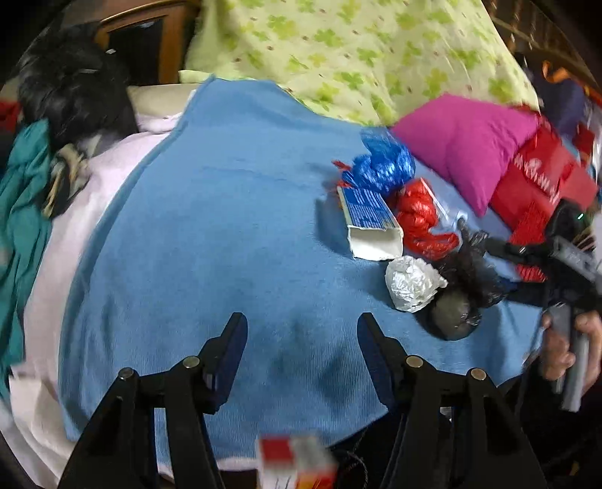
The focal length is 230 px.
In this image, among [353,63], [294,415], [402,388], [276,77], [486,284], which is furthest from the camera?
[353,63]

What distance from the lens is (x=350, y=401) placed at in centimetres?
14.5

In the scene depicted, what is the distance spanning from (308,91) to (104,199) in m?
0.773

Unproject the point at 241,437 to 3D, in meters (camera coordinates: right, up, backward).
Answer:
(-0.039, -0.121, -0.118)

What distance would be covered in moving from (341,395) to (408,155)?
0.299m

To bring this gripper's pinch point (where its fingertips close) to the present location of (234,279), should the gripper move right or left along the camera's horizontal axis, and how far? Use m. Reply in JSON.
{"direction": "left", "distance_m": 0.056}

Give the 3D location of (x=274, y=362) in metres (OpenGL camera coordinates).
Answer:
(-0.018, -0.075, -0.156)

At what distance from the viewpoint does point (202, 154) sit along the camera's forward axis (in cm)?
32.7

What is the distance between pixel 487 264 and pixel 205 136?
48.0 centimetres

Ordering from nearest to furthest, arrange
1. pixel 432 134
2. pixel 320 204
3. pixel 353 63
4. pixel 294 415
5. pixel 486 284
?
pixel 294 415
pixel 486 284
pixel 320 204
pixel 432 134
pixel 353 63

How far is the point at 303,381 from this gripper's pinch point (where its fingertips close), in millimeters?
57

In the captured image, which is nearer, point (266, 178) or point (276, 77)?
point (266, 178)

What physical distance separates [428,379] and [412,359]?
1.1 cm

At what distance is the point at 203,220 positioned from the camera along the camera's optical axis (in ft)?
0.753

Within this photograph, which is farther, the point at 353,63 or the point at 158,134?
the point at 353,63

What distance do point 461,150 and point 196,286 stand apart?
0.602 meters

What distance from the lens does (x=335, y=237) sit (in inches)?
9.93

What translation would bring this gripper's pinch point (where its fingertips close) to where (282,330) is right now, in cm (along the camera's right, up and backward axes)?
(-1.3, -2.1, -4.1)

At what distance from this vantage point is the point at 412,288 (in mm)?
186

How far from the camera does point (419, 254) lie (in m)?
0.260

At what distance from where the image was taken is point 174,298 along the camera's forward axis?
16.7 cm

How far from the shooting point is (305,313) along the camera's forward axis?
7.27 inches

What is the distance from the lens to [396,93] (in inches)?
29.90

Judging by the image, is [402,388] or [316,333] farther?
[316,333]

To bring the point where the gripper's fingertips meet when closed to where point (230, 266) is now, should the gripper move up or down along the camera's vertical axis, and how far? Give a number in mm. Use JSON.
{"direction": "up", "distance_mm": 28}

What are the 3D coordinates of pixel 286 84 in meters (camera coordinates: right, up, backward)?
(-0.048, 0.628, -0.669)

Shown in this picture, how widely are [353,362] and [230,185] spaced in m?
0.248
